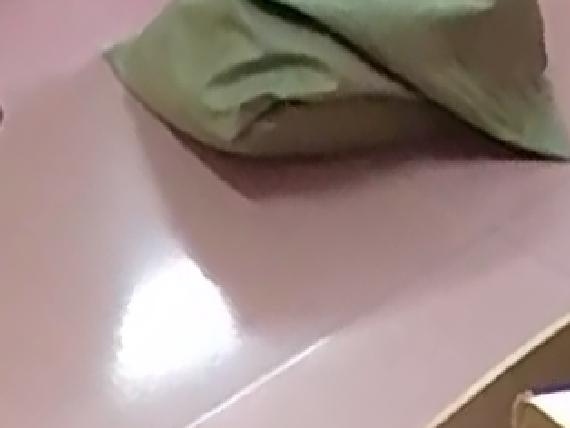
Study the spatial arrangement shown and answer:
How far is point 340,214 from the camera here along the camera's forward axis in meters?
1.435

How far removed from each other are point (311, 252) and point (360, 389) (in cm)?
28.7

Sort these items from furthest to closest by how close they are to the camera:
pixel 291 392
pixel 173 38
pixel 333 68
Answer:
pixel 291 392 > pixel 173 38 > pixel 333 68

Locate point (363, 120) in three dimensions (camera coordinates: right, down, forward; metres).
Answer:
(0.090, -0.107, 1.335)

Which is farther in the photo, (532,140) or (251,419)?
(251,419)

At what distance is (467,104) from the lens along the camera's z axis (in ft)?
4.424

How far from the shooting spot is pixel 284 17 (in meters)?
1.180

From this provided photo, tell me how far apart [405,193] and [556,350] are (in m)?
0.756

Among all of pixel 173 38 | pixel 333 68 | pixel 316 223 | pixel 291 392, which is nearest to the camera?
pixel 333 68

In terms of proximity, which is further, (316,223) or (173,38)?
(316,223)

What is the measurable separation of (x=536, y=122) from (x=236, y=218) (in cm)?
38.9

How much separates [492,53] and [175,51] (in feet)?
1.175

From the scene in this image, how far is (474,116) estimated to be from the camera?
134.6 cm

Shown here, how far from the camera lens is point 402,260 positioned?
1399 millimetres

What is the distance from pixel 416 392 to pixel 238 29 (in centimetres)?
58.9

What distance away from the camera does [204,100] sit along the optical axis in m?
1.235

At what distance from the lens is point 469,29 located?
132.0cm

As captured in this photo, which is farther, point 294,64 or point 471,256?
point 471,256

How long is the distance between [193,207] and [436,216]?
0.315 meters

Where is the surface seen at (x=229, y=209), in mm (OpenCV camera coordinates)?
(-68, -6, 1463)

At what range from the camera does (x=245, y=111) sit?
46.73 inches

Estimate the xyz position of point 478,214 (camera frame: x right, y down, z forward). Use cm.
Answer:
(22.5, 0.1, 134.7)

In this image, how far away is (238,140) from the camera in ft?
3.992
